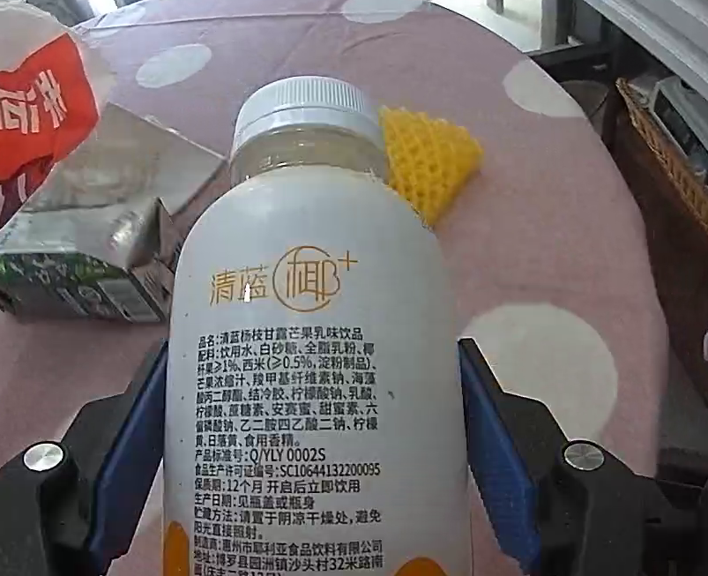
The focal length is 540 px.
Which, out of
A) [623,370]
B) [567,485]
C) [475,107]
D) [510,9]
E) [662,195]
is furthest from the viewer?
[510,9]

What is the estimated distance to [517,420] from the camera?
3.62 inches

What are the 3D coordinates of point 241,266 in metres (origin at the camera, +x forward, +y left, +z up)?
(0.096, 0.020, 0.004)

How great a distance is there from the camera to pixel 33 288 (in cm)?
24.5

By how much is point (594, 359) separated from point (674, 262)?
75.7cm

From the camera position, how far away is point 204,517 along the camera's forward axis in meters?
0.083

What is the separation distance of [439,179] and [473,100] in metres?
0.093

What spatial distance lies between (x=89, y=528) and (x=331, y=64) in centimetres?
37.1

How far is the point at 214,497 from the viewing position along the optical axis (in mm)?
83

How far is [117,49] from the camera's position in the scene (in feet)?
1.569

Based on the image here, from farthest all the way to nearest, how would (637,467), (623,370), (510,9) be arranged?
(510,9), (623,370), (637,467)

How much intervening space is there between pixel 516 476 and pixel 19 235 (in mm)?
268

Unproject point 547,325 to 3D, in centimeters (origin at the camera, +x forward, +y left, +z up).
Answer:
(22.6, -8.4, -1.8)

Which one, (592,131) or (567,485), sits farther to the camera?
(592,131)

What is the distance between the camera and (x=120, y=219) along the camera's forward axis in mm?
240

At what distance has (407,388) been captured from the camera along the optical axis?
0.091 meters

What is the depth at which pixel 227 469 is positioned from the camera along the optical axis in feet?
0.274

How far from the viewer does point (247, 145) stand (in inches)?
4.57

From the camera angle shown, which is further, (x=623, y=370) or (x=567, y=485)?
(x=623, y=370)

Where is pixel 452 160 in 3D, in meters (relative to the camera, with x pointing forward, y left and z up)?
(0.265, -0.050, 0.063)

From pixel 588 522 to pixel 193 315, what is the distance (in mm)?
76

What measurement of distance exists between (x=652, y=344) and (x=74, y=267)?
0.263 meters

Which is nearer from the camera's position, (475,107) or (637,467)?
(637,467)
